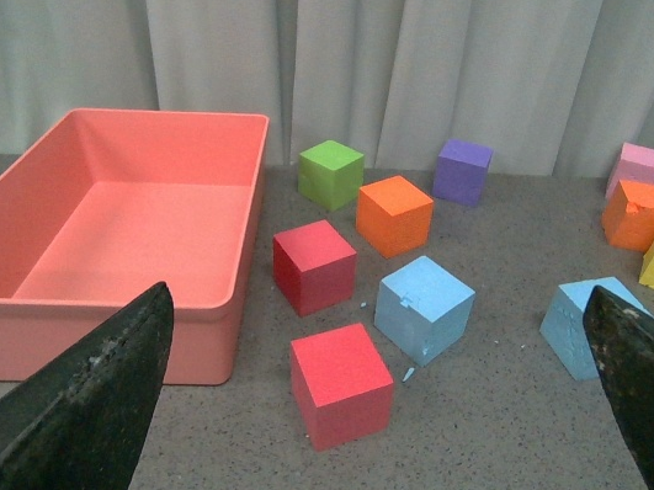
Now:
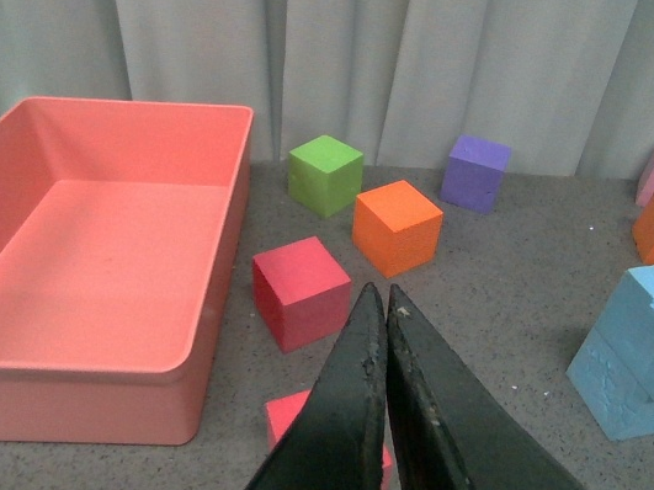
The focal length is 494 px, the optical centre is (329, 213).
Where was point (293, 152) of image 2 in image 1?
[303, 153]
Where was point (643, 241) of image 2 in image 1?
[609, 227]
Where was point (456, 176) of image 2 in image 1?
[445, 174]
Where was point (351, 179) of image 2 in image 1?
[354, 176]
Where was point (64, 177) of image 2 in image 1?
[102, 179]
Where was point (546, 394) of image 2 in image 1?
[522, 346]
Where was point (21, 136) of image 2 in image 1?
[68, 141]
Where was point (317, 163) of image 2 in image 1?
[324, 162]
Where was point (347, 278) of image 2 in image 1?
[354, 251]
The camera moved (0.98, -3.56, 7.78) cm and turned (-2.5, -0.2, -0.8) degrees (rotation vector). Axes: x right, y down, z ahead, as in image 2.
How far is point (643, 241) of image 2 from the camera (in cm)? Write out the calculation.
Match in image 1: (609, 227)
Lens distortion: small
With the camera's turn undone = (609, 227) rotated by (2.5, 0.2, 0.8) degrees = (611, 209)
Disparity in x = 611 - 643 = -32 px
Pixels from centre = 611 - 329 = 282 px
Depth = (focal length · move right - pixels from centre · move ahead) / disparity = (494 · 0.98 - 282 · 7.78) / (-32) = (484.12 - 2193.96) / (-32) = -1709.84 / (-32) = 53.4 cm
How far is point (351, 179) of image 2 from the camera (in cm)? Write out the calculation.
Match in image 1: (354, 176)
Lens distortion: small
With the camera's turn undone = (354, 176) rotated by (2.5, 0.2, 0.8) degrees = (357, 155)
Disparity in y = 155 - 179 = -24 px
Pixels from centre = 155 - 213 = -58 px
Depth = (focal length · move down - pixels from centre · move ahead) / disparity = (494 · (-3.56) - (-58) · 7.78) / (-24) = (-1758.64 - (-451.24)) / (-24) = -1307.4 / (-24) = 54.5 cm
